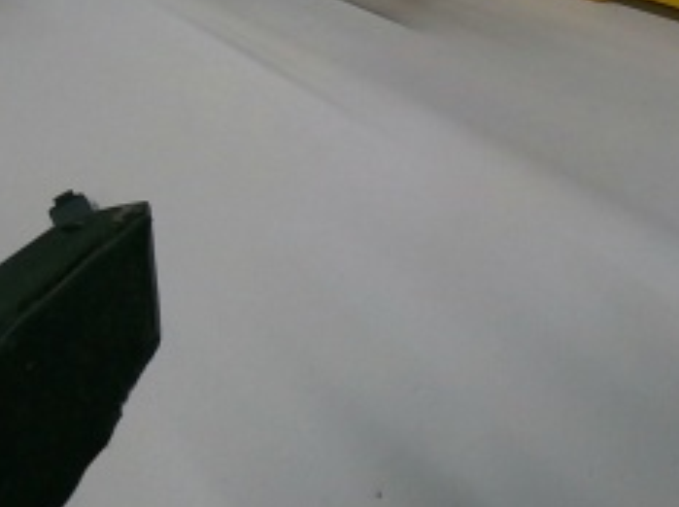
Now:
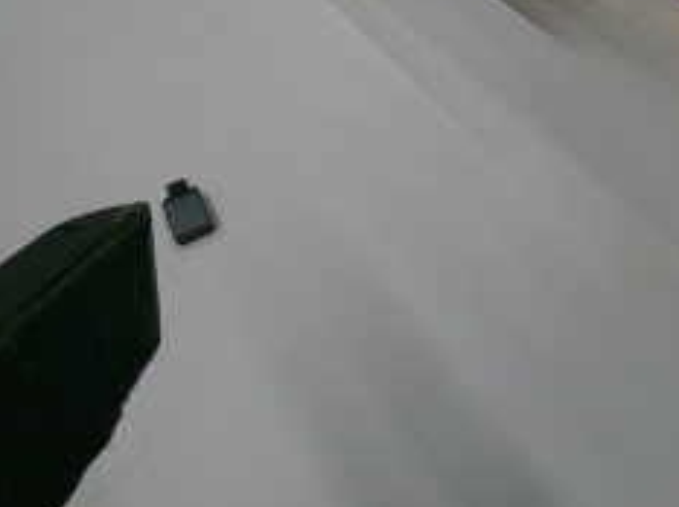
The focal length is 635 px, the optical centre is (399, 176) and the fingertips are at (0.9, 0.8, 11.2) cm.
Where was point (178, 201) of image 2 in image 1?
[65, 207]
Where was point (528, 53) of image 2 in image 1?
[389, 45]
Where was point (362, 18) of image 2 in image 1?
[239, 43]
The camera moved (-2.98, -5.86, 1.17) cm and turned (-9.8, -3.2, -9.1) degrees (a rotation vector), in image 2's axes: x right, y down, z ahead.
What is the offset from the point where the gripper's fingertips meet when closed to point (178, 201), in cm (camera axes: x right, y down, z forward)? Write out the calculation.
Match in image 1: (65, 207)
Lens distortion: small
Without the rotation = (65, 207) rotated by (9.8, 3.2, 9.1) degrees = (113, 49)
Disparity in y = 49 − 201 = -152 px
Pixels from centre = 49 − 176 = -127 px
Depth = (focal length × move down − pixels from centre × move ahead) ÷ disparity = (635 × (-5.86) − (-127) × 1.17) ÷ (-152) = (-3721.1 − (-148.59)) ÷ (-152) = -3572.51 ÷ (-152) = 23.5 cm
Right of the camera = (x − centre x) × depth ÷ focal length = (178 − 399) × 23.5 ÷ 635 = -8.2 cm
Down from the camera = (y − centre y) × depth ÷ focal length = (201 − 176) × 23.5 ÷ 635 = 0.9 cm
From the fingertips = (right, down, depth) − fingertips = (-8.2, 0.9, 23.5) − (0.9, 0.8, 11.2) = (-9.1, 0.1, 12.3) cm
Is that point where the fingertips would close? no
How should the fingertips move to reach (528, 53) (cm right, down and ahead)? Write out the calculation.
Match in image 1: (389, 45)
Lens distortion: small
Without the rotation = (389, 45) rotated by (9.8, 3.2, 9.1) degrees = (456, -70)
Disparity in y = -70 − 53 = -123 px
Pixels from centre = -70 − 176 = -246 px
Depth = (focal length × move down − pixels from centre × move ahead) ÷ disparity = (635 × (-5.86) − (-246) × 1.17) ÷ (-123) = (-3721.1 − (-287.82)) ÷ (-123) = -3433.28 ÷ (-123) = 27.9 cm
Right of the camera = (x − centre x) × depth ÷ focal length = (528 − 399) × 27.9 ÷ 635 = 5.7 cm
Down from the camera = (y − centre y) × depth ÷ focal length = (53 − 176) × 27.9 ÷ 635 = -5.4 cm
From the fingertips = (right, down, depth) − fingertips = (5.7, -5.4, 27.9) − (0.9, 0.8, 11.2) = (4.8, -6.2, 16.7) cm
Is that point where the fingertips would close? no
